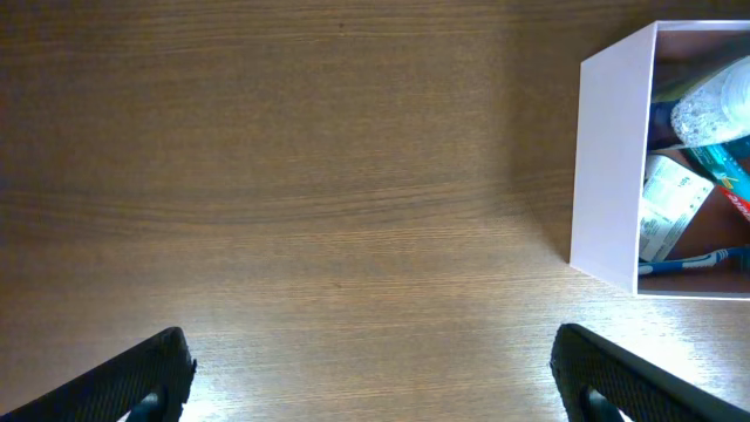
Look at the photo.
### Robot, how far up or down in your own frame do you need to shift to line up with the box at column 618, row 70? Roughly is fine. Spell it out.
Up: four centimetres

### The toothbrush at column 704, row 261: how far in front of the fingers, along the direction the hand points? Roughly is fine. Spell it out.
Twenty-one centimetres

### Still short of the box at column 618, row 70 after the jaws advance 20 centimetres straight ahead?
Yes

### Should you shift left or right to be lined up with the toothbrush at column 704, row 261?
Right

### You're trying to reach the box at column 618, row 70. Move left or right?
Right

